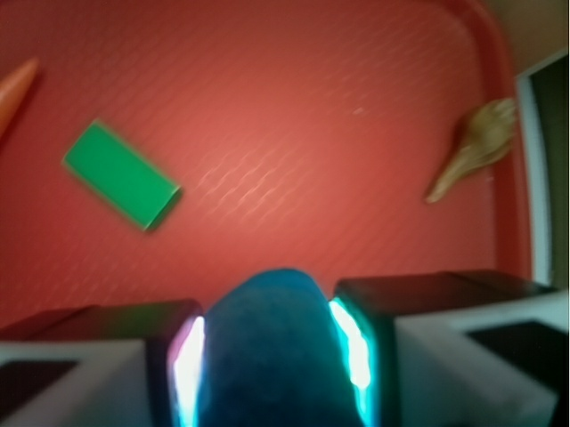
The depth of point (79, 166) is 0.164 m.
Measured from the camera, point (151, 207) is 0.166 m away.
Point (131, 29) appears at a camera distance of 0.181 m.
